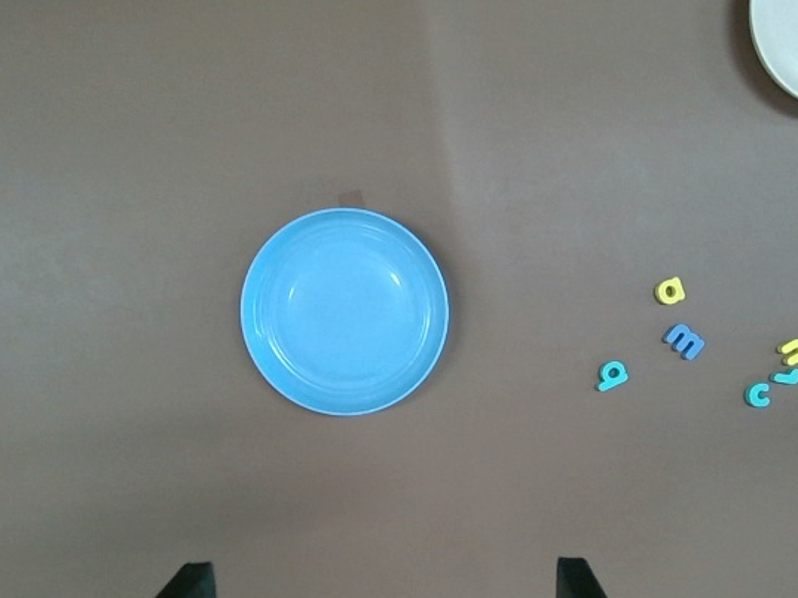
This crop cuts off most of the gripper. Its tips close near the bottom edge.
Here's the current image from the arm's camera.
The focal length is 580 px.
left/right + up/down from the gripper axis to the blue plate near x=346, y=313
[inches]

2.7 inches left; 2.6 inches up.

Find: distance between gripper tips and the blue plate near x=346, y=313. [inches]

16.7 inches.

